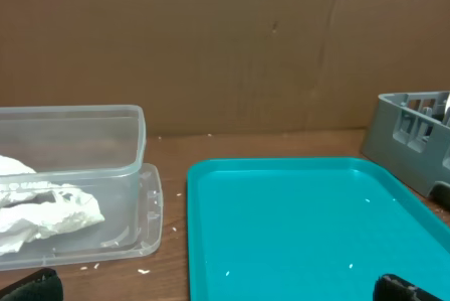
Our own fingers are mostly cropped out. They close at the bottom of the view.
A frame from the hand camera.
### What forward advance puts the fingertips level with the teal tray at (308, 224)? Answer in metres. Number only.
0.256

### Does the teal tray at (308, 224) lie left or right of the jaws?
right

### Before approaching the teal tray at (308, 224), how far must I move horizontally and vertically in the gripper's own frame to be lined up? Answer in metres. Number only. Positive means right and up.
(0.109, -0.160)

